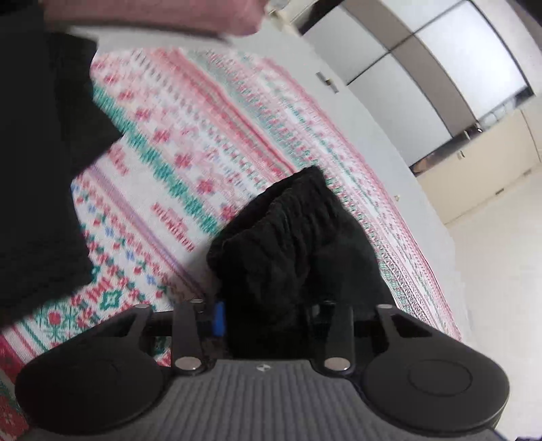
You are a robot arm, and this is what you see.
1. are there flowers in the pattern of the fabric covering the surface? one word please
yes
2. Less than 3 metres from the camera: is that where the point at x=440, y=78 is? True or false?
true
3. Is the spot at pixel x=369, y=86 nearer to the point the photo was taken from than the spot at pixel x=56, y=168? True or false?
false
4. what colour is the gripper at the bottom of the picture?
black
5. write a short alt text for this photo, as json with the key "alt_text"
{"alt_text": "a gripper reaching toward a crumpled dark cloth on a floral striped bedspread"}
